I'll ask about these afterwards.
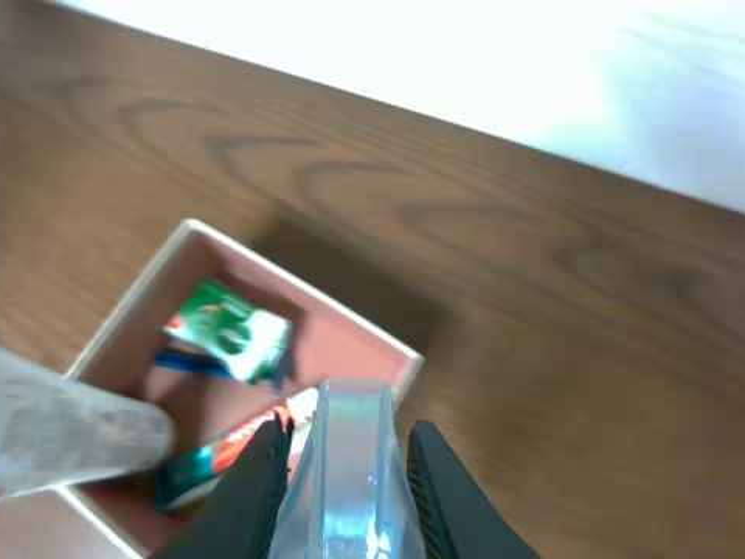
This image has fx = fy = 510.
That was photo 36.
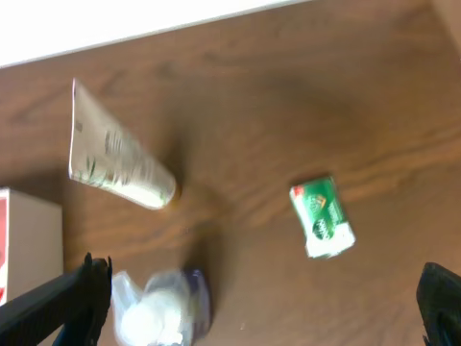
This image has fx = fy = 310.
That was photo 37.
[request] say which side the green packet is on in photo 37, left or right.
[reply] right
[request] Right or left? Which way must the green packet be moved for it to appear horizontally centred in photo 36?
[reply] right
